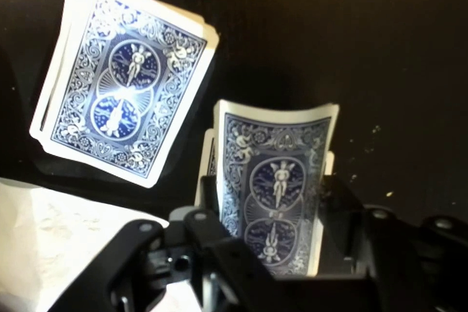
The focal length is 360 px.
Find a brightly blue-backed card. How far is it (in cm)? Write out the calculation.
Position in the image: (139, 56)
Opposite edges: (87, 163), (159, 3)
Size in the image = sqrt((159 - 87)^2 + (163 - 3)^2) = 175 px
True size ≈ 9.0 cm
Depth = focal length * true size / size in the image = 360 * 9.0 / 175 = 18.5 cm
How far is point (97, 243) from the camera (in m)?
0.221
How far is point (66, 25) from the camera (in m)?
0.168
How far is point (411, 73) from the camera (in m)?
0.177
